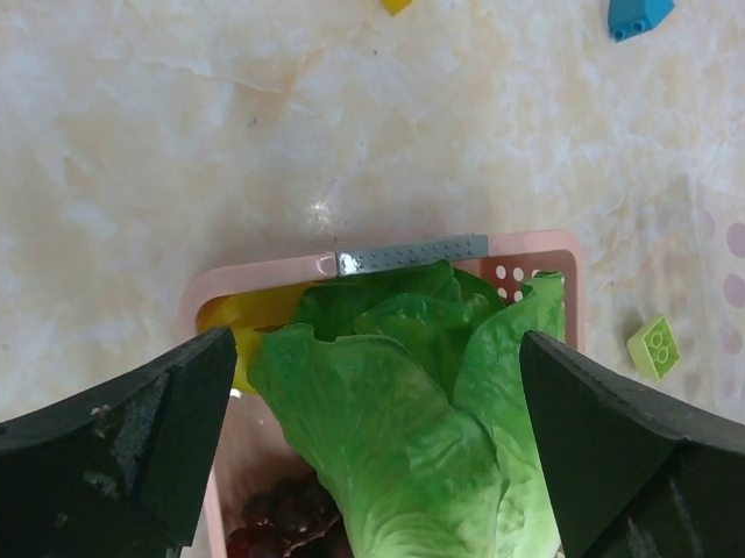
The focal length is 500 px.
side shift to align with the pink basket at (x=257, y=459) - 6.8 cm to the left
forward gap from fingertips along the gripper's pointing direction to the pink basket - 2.7 cm
